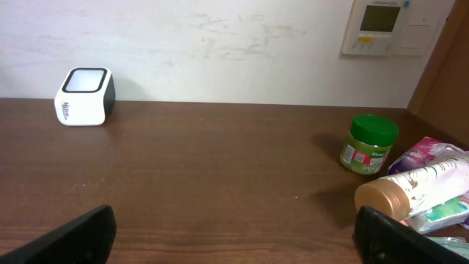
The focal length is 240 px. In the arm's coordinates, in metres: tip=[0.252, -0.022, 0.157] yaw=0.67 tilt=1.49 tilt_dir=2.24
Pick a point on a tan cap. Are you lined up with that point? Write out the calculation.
Tan cap: pixel (379, 194)
Spot straight below the gripper: below the picture
Gap right in the picture ≈ 0.156 m
Gap up in the picture ≈ 0.118 m
Picture right, in the arm's axes = (cos(yaw), sin(yaw)) = (cos(0.67), sin(0.67)) = (0.784, 0.621)
Picture up, in the arm's axes = (-sin(yaw), cos(yaw)) = (-0.621, 0.784)
Move = gap right · picture right + gap up · picture up = 0.156 · (0.784, 0.621) + 0.118 · (-0.621, 0.784) = (0.049, 0.189) m
New position = tip + move = (0.252, -0.022) + (0.049, 0.189) = (0.301, 0.167) m
Distance to move = √(0.049² + 0.189²) = 0.195 m
Lined up (within 0.02 m)? 0.195 ≥ 0.02, so no
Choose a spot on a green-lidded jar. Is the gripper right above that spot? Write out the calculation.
Green-lidded jar: pixel (374, 131)
Spot straight below the gripper: below the picture
Gap right in the picture ≈ 0.212 m
Gap up in the picture ≈ 0.243 m
Picture right, in the arm's axes = (cos(yaw), sin(yaw)) = (cos(0.67), sin(0.67)) = (0.784, 0.621)
Picture up, in the arm's axes = (-sin(yaw), cos(yaw)) = (-0.621, 0.784)
Move = gap right · picture right + gap up · picture up = 0.212 · (0.784, 0.621) + 0.243 · (-0.621, 0.784) = (0.015, 0.322) m
New position = tip + move = (0.252, -0.022) + (0.015, 0.322) = (0.267, 0.300) m
Distance to move = √(0.015² + 0.322²) = 0.322 m
Lined up (within 0.02 m)? 0.322 ≥ 0.02, so no
